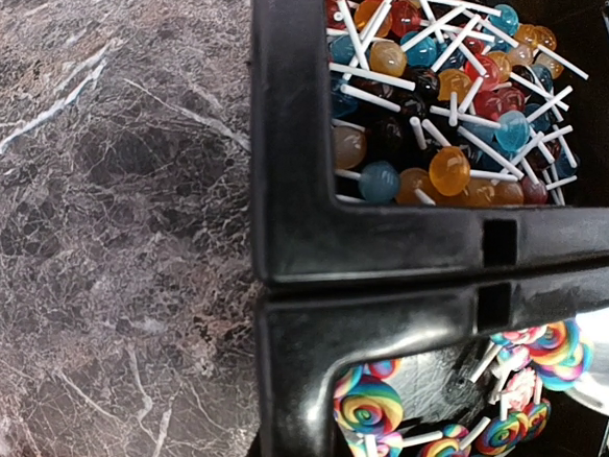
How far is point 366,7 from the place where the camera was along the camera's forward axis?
0.390 ft

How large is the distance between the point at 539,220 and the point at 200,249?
12.0 cm

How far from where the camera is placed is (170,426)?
13.8 cm

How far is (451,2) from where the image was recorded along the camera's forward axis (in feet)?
0.403

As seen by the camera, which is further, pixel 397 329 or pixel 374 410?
pixel 374 410

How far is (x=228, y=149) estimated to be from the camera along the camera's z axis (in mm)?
140

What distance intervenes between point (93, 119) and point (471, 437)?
0.217 meters

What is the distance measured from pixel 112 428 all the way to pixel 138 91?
0.157m

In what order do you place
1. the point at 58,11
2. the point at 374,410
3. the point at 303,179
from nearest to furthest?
the point at 303,179 < the point at 374,410 < the point at 58,11

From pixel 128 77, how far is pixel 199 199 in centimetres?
6.6

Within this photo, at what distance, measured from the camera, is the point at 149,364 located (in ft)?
0.450

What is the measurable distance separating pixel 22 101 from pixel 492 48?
22.3 centimetres

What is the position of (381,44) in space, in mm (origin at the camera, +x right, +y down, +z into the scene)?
(28, -67, 117)

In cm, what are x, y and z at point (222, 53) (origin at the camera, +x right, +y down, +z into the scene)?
(-3.5, -7.5, 13.9)

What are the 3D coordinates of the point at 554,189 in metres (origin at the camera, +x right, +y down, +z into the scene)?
(0.113, -0.018, 0.135)

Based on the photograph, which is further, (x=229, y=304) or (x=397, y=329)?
(x=229, y=304)

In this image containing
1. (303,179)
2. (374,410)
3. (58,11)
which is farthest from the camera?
(58,11)

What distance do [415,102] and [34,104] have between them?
17.1cm

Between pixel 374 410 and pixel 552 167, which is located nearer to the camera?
pixel 374 410

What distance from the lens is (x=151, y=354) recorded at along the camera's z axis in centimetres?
13.7

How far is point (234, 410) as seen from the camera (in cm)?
14.0

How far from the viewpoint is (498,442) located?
0.423 feet

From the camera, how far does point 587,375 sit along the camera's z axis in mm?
99
